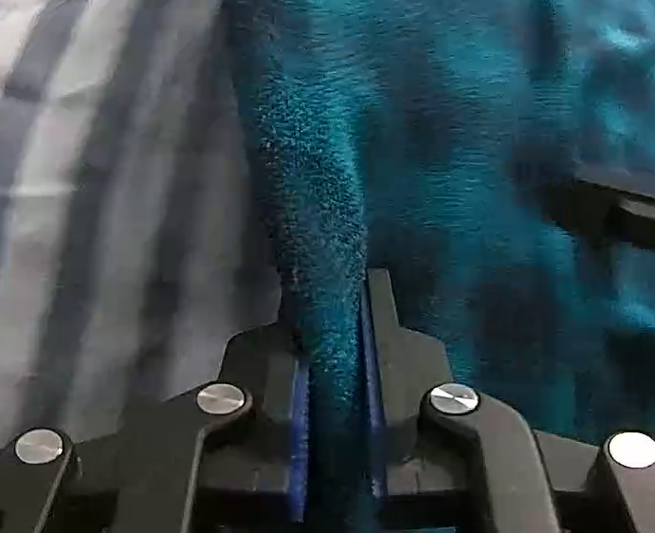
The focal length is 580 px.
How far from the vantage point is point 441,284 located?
0.174 metres

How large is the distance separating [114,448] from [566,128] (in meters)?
0.209

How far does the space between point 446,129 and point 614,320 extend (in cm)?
11.3

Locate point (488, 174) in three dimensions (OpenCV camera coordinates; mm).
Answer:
(54, -30, 188)

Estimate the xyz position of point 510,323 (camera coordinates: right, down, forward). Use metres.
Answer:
(0.061, 0.021, 0.189)

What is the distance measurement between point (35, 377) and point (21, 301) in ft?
0.058

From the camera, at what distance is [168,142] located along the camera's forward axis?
14.5 centimetres

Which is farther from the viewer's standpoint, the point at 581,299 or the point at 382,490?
the point at 581,299

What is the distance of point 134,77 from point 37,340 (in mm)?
71

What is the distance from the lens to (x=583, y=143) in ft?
0.765

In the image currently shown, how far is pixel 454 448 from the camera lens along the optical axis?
0.266ft

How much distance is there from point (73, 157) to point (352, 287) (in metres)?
0.072

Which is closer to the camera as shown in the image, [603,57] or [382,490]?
[382,490]

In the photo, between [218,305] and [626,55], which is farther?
[626,55]

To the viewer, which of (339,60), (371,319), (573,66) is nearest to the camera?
(371,319)

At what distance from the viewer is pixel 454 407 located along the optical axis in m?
0.085

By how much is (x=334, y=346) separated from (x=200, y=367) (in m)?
0.053

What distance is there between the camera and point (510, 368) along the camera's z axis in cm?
18.8

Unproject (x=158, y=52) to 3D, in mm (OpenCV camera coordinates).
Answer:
(-46, -56, 145)

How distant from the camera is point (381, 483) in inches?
3.05

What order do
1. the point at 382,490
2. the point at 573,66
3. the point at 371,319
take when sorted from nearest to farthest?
the point at 382,490 → the point at 371,319 → the point at 573,66

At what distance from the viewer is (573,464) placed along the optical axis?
0.254 ft

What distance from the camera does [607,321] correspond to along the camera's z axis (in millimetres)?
219
